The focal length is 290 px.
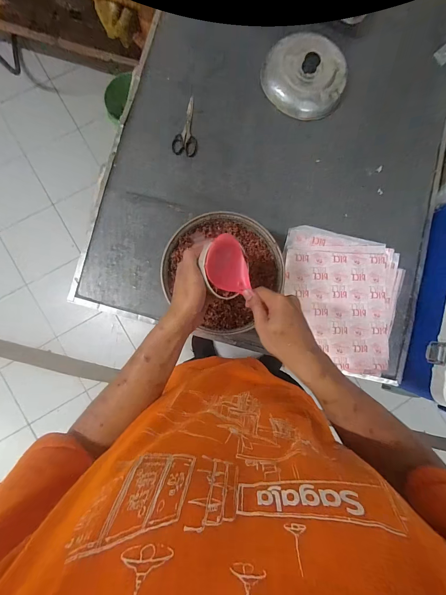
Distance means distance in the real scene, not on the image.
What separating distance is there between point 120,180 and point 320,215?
19.15 inches

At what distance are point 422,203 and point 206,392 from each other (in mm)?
715

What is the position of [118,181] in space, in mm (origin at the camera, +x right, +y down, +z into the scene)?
(-243, -270, 661)

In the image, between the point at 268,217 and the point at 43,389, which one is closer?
the point at 268,217

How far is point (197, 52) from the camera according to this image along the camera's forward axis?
68.7 centimetres

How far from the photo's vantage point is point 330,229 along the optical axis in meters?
0.71

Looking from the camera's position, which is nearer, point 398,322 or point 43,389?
point 398,322

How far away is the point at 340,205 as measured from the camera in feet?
2.32

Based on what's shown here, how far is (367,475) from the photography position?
234mm

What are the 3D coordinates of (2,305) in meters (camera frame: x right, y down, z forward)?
(-1.061, 0.041, 1.370)

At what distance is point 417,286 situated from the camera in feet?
2.25

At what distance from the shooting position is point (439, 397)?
1.911ft

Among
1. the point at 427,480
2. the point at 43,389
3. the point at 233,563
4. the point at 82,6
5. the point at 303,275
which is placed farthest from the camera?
the point at 43,389

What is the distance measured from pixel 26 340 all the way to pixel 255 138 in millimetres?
1339

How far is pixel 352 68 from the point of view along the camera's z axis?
70.5cm

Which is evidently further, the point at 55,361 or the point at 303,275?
the point at 55,361

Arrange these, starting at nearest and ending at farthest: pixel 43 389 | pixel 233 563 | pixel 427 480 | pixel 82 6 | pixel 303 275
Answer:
pixel 233 563
pixel 427 480
pixel 303 275
pixel 82 6
pixel 43 389

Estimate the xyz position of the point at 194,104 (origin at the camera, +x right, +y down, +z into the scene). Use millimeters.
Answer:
(-68, -465, 688)

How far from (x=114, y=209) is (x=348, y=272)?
0.56 m

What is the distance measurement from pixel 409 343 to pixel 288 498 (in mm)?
604

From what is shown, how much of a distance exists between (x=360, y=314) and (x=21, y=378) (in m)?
1.54

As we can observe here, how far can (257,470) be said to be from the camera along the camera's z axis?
246 mm

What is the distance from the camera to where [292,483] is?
224mm
